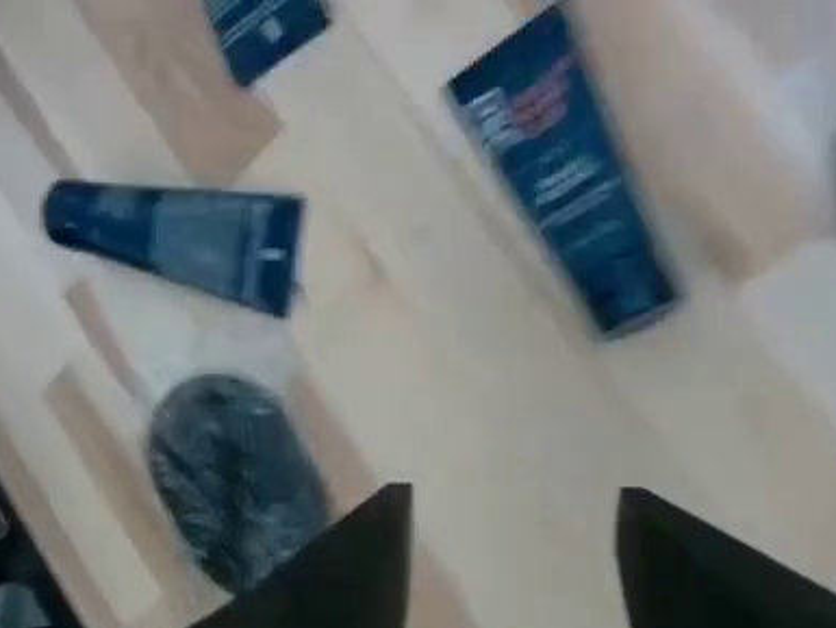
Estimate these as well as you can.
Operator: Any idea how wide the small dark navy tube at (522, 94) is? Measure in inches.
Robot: 1.3 inches
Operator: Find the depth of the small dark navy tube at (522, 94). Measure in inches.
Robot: 8.7 inches
